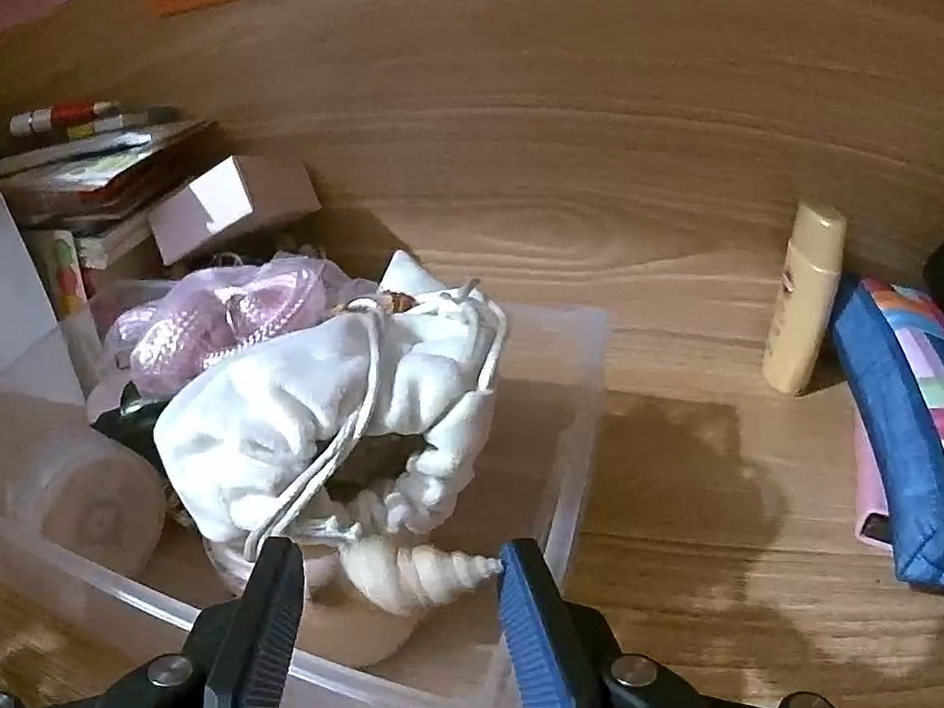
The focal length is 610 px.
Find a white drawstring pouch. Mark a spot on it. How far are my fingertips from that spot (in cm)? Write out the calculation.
Where the fingertips would meet: at (401, 574), depth ≈ 12.9 cm
White drawstring pouch: at (255, 440), depth ≈ 11.8 cm
Forward = object depth - fingertip depth = 11.8 - 12.9 = -1.1 cm
Right of the fingertips ≈ -2.9 cm
Down from the fingertips ≈ -3.0 cm
Straight-line distance = sqrt(forward^2 + right^2 + down^2) = sqrt((-1.1)^2 + (-2.9)^2 + (-3.0)^2) = 4.3 cm
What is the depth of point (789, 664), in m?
0.169
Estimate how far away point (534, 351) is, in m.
0.234
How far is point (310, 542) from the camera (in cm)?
13.1
